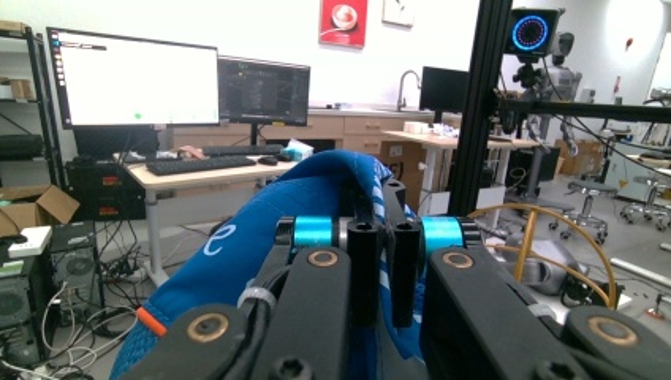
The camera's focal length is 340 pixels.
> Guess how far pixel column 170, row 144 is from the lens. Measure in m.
~2.24 m
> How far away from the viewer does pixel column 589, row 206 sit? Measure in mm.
~2717 mm
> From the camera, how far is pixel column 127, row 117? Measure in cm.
~141 cm
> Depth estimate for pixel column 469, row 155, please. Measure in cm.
~129 cm
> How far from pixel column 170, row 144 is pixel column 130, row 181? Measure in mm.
~443 mm
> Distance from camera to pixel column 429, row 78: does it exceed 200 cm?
yes
